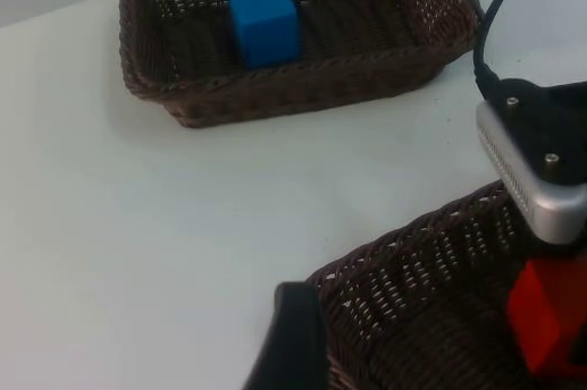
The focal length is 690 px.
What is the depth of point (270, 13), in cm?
58.6
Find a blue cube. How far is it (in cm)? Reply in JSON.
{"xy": [261, 7], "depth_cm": 59.2}
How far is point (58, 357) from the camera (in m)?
0.47
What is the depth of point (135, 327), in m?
0.48
